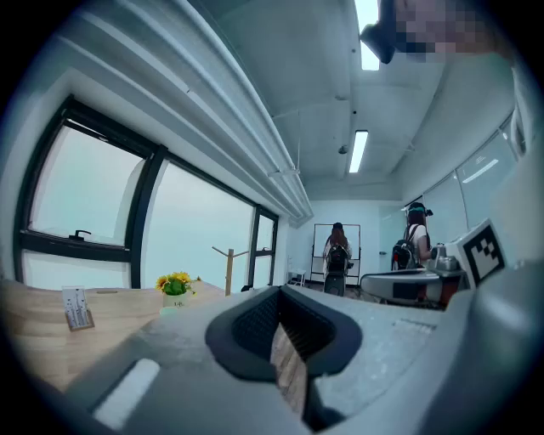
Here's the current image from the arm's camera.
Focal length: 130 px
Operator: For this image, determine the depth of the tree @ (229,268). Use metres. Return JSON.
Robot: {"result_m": 0.477}
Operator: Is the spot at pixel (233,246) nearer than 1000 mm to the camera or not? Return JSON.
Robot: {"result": false}
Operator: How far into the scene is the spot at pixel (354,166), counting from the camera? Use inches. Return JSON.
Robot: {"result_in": 94.9}
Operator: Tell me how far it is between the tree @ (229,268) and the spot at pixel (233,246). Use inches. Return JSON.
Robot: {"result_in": 55.6}
